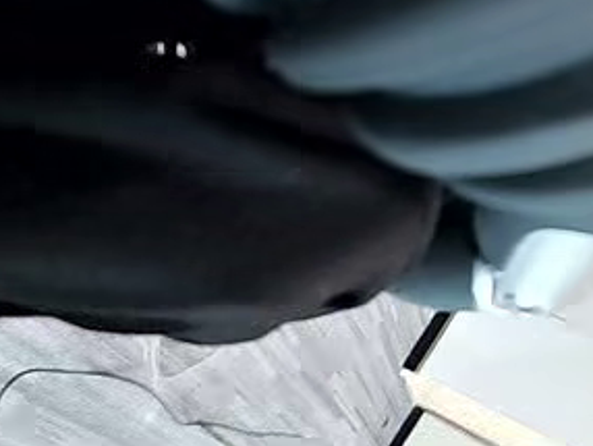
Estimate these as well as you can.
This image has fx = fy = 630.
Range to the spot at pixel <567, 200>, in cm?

I'd say 8.8 centimetres.

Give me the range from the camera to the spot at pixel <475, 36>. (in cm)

Its depth is about 7.2 centimetres.

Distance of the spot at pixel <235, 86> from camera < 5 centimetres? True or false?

false

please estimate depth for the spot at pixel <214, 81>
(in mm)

It's roughly 93 millimetres from the lens.

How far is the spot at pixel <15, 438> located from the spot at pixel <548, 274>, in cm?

approx 84.1 centimetres

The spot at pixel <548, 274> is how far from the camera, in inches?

I'd say 5.5 inches.

